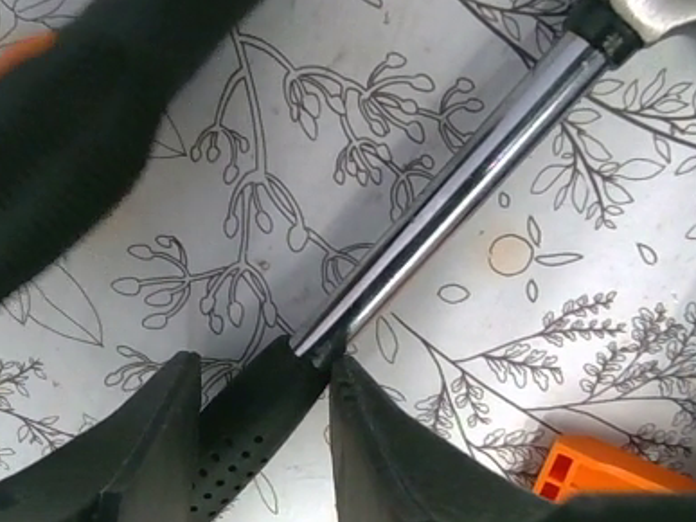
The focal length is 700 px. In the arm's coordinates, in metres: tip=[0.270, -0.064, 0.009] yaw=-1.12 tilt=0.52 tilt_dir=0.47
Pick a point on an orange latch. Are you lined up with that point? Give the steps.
Orange latch: at (585, 463)
Spot straight below the gripper: (262, 370)
Offset right in the image ≈ 0.069 m
Offset up in the image ≈ -0.018 m
Image right, in the arm's axes = (cos(yaw), sin(yaw)) = (cos(-1.12), sin(-1.12)) = (0.436, -0.900)
Image up, in the arm's axes = (-sin(yaw), cos(yaw)) = (0.900, 0.436)
Move = offset right × image right + offset up × image up = 0.069 × (0.436, -0.900) + (-0.018) × (0.900, 0.436) = (0.014, -0.070) m
New position = tip + move = (0.270, -0.064) + (0.014, -0.070) = (0.284, -0.134) m
Length of the move = √(0.014² + (-0.070)²) = 0.071 m
Lined up (within 0.02 m)? 0.071 ≥ 0.02, so no
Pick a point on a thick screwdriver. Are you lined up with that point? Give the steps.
Thick screwdriver: at (42, 148)
Spot straight below the gripper: (262, 370)
Offset right in the image ≈ -0.033 m
Offset up in the image ≈ 0.051 m
Image right, in the arm's axes = (cos(yaw), sin(yaw)) = (cos(-1.12), sin(-1.12)) = (0.436, -0.900)
Image up, in the arm's axes = (-sin(yaw), cos(yaw)) = (0.900, 0.436)
Move = offset right × image right + offset up × image up = -0.033 × (0.436, -0.900) + 0.051 × (0.900, 0.436) = (0.032, 0.052) m
New position = tip + move = (0.270, -0.064) + (0.032, 0.052) = (0.302, -0.012) m
Length of the move = √(0.032² + 0.052²) = 0.061 m
Lined up (within 0.02 m)? 0.061 ≥ 0.02, so no
